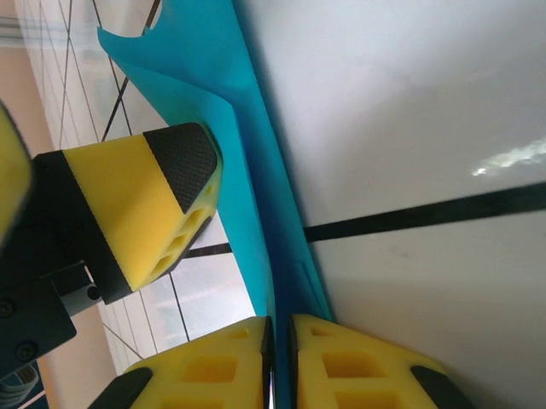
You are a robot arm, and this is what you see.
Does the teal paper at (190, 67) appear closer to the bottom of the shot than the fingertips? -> no
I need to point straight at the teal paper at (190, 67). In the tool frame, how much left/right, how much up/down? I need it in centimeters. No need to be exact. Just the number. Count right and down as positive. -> [-3, -6]
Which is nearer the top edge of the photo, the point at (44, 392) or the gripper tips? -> the gripper tips
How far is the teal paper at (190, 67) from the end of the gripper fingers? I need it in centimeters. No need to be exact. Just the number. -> 9
